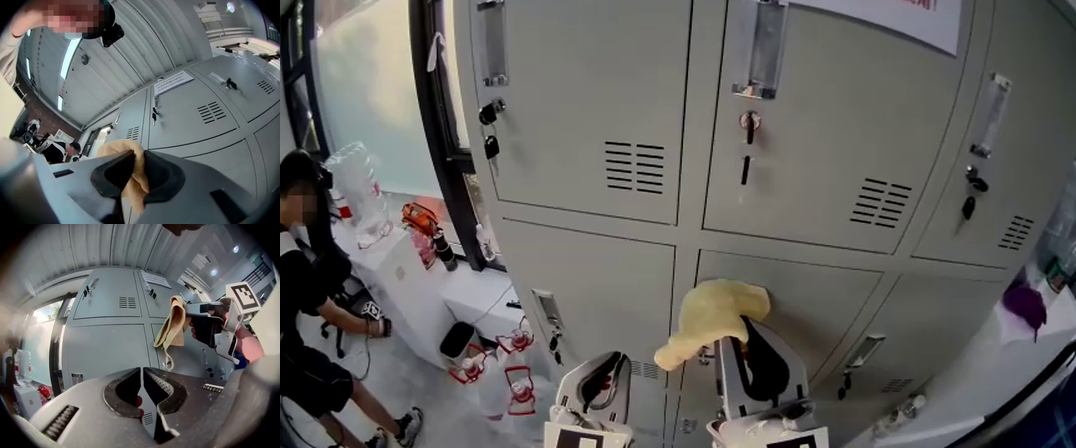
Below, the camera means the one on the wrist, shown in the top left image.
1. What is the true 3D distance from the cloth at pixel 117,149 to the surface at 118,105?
1.85 metres
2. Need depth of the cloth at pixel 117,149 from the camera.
0.10 metres
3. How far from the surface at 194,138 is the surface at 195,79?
0.27 metres
